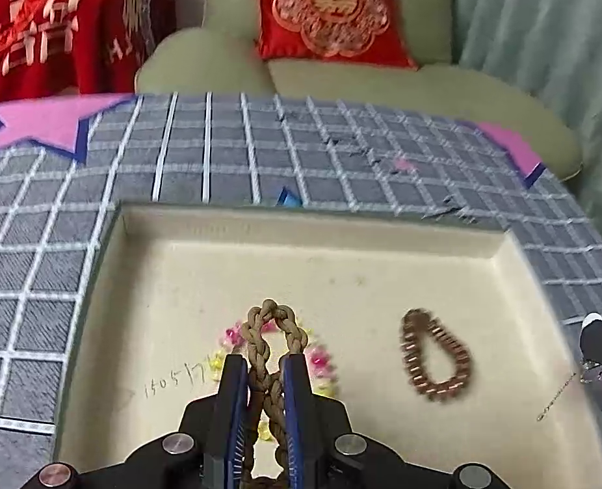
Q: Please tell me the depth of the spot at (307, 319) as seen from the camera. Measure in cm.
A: roughly 23.4cm
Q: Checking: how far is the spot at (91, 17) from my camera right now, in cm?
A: roughly 61.7cm
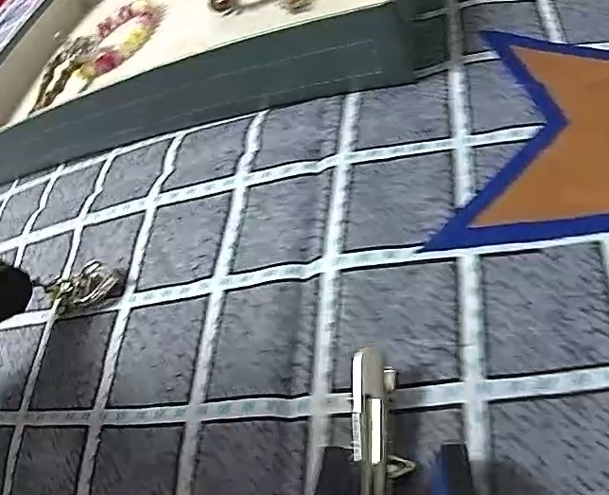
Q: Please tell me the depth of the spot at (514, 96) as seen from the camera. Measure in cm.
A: roughly 18.5cm
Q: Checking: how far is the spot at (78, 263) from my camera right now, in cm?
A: roughly 22.5cm
